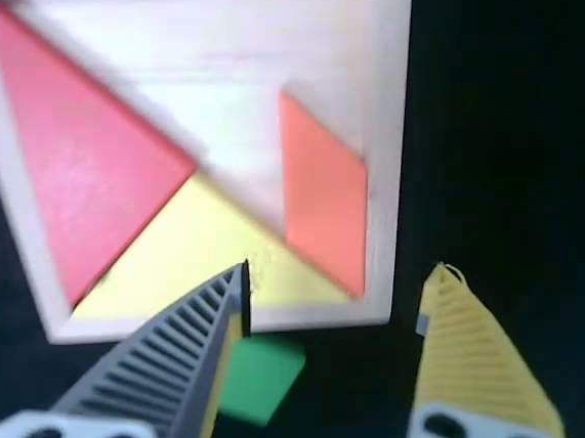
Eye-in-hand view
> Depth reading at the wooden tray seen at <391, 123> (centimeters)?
14.4 cm
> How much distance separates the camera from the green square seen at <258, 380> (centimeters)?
18.3 cm
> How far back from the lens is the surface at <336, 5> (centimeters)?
12.8 cm
